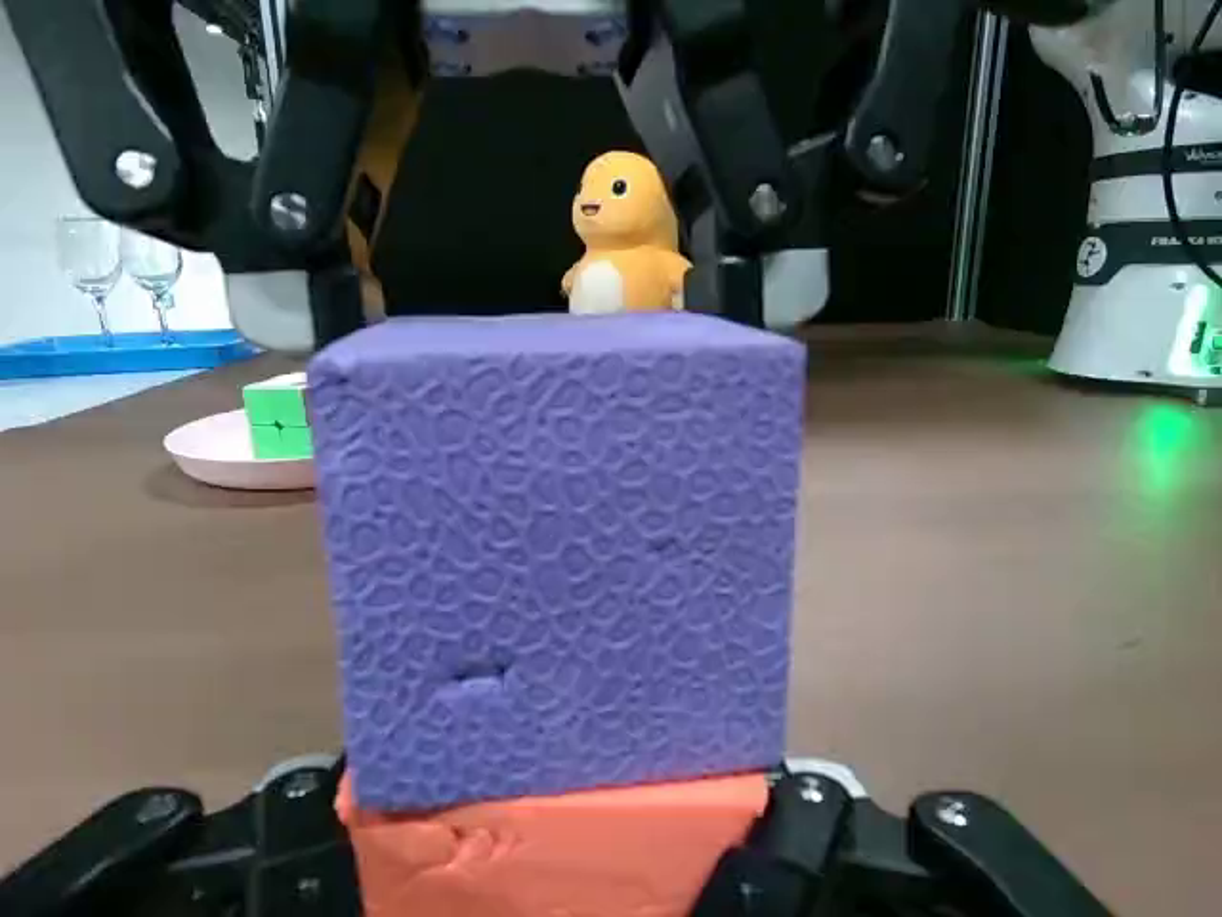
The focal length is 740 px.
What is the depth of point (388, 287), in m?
1.294
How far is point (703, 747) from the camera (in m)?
0.094
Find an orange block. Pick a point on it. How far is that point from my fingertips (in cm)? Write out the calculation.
Where the fingertips would meet: pixel (575, 709), depth ≈ 15.6 cm
Orange block: pixel (554, 853), depth ≈ 9.5 cm
Ahead = object depth − fingertip depth = 9.5 − 15.6 = -6.1 cm
Right of the fingertips ≈ 0.1 cm
Down from the fingertips ≈ -0.1 cm
Straight-line distance = √(ahead² + right² + down²) = √((-6.1)² + 0.1² + (-0.1)²) = 6.1 cm
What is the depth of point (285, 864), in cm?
8.1
